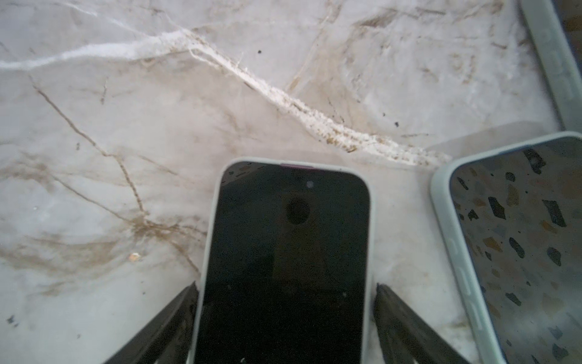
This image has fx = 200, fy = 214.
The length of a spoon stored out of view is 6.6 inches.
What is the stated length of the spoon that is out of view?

6.6 inches

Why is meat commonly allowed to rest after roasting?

Resting helps the meat retain its juices when it is carved.

In gripper terms, how much left/right and up/down until the tool tip points at the dark-screened phone at (283, 252)? Give it in cm. No need to be exact. Spell it out.

Zero centimetres left and two centimetres up.

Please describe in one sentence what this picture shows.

The picture shows a close view of a veined, marble-like surface with a dark, rounded rectangular item near two dark gripper fingers and pale-edged objects at the right.

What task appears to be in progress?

Apparently grasping a flat item.

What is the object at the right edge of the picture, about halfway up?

It is a pale grey-green-edged object with a rounded corner and a speckled, terrazzo-like face.

In the wrist camera image, what side-to-side and up-down translation aligns the tool tip with the point at (206, 252)? Give it in cm. No need to be exact. Spell it out.

Four centimetres left and two centimetres up.

